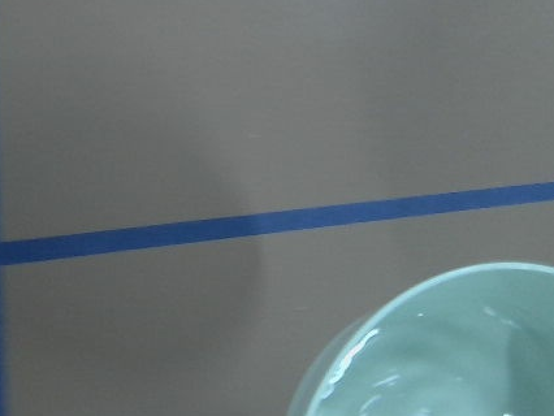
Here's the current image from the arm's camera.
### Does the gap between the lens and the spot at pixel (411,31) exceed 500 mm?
no

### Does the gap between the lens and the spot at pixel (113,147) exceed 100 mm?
yes

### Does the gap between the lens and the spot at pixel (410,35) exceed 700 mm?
no

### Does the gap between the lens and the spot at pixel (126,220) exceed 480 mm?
no

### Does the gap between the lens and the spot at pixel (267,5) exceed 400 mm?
no

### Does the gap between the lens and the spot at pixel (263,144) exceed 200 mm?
yes

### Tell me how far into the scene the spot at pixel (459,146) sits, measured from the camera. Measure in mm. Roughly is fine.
Around 323 mm.

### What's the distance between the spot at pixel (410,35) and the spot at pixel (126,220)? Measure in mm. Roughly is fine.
My estimate is 173 mm.

